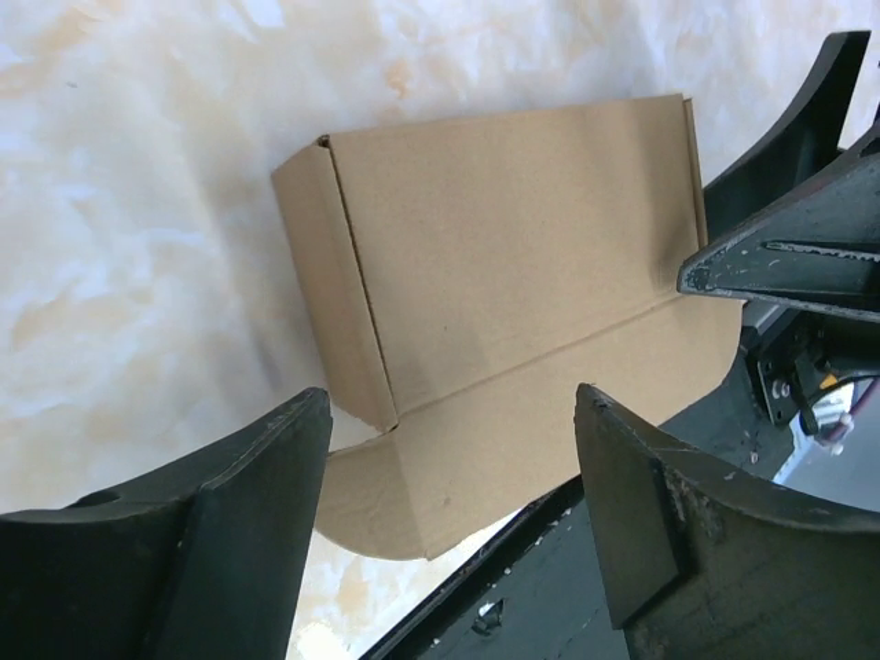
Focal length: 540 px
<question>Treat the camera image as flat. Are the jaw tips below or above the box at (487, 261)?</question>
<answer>Below.</answer>
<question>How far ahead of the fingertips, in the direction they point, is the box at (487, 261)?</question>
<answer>56 millimetres.</answer>
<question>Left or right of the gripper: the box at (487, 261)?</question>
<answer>Right.</answer>
